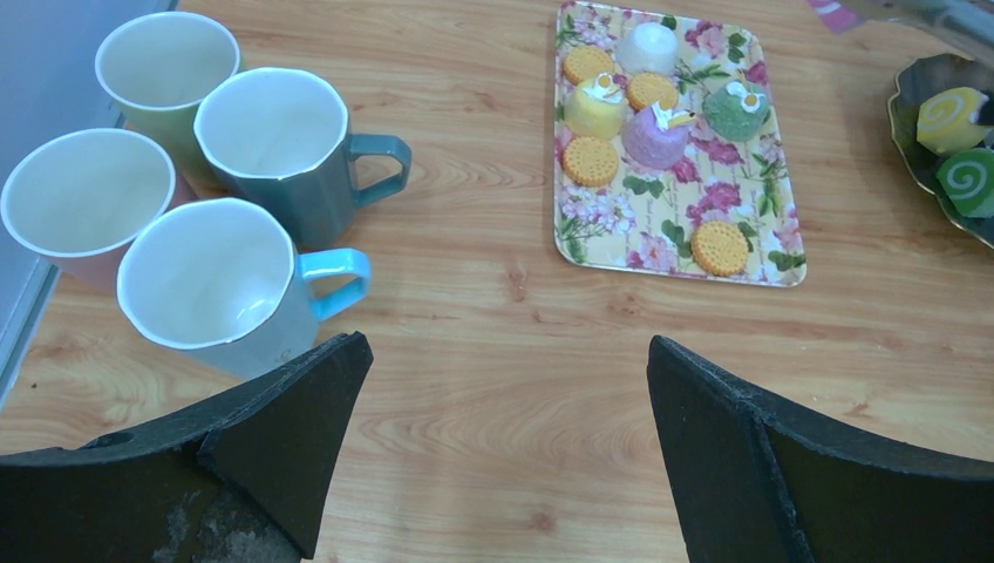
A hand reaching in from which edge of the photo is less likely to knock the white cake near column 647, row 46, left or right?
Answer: left
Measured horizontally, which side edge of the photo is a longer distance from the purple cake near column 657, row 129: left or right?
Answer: left
